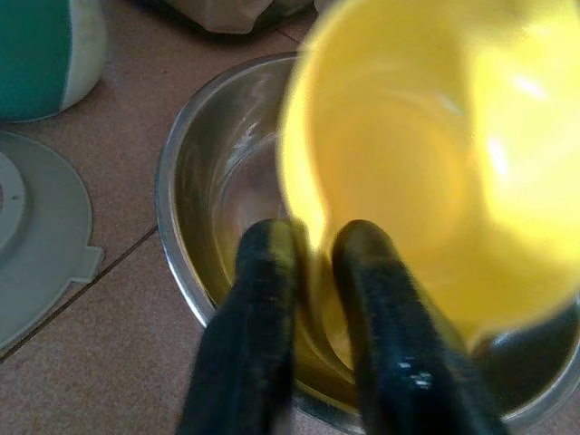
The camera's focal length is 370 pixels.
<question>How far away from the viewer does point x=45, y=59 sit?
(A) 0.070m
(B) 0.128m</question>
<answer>B</answer>
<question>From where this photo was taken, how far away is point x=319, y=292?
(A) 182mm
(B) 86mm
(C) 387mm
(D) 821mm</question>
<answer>B</answer>
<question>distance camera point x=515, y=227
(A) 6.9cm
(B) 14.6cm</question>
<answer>B</answer>
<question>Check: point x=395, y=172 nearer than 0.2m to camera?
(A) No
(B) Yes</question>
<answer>B</answer>
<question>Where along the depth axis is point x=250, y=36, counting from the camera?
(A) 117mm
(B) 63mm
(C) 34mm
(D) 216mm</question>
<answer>D</answer>
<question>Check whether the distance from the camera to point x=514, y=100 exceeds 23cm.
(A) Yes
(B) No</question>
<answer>B</answer>
